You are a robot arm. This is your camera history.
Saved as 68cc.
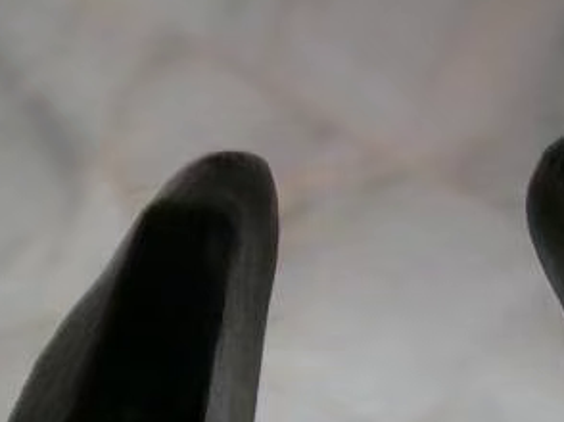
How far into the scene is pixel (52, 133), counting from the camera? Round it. 82 cm.
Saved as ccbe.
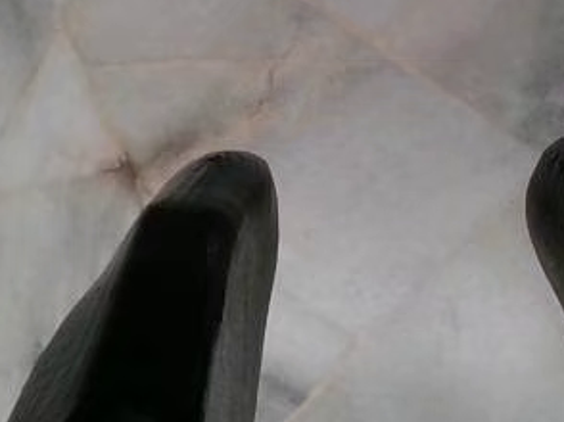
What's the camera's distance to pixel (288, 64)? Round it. 67 cm.
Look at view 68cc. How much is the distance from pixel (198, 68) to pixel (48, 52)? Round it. 17 cm.
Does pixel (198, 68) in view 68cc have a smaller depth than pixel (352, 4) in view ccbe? No.
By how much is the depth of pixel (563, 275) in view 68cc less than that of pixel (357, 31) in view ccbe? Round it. 55 cm.
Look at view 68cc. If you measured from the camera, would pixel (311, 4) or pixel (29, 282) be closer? Pixel (311, 4).
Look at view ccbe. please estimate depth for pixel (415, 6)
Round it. 63 cm.
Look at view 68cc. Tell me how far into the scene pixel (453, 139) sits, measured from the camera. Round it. 66 cm.
